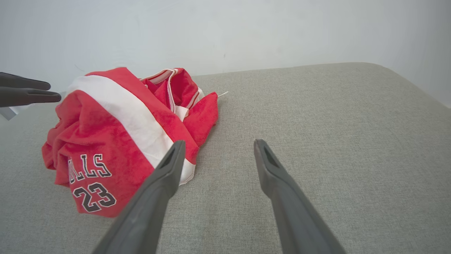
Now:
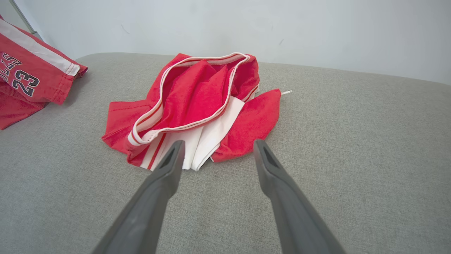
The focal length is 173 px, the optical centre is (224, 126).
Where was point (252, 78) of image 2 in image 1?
[189, 86]
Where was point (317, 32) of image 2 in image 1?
[252, 41]
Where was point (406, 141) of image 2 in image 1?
[323, 111]
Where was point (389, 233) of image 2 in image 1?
[314, 182]
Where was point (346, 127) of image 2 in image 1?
[276, 111]
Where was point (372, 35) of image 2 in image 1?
[296, 35]
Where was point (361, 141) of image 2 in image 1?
[287, 119]
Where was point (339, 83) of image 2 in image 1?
[271, 79]
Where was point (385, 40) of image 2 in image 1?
[307, 37]
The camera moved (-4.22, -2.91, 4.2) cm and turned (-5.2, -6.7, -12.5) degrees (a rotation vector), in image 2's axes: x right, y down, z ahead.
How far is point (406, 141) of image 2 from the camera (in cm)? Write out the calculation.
Match in image 1: (323, 111)
Lens distortion: too large to triangulate
Estimated depth: about 22.0 cm
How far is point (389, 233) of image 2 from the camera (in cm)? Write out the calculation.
Match in image 1: (314, 182)
Lens distortion: too large to triangulate
Estimated depth: about 15.7 cm
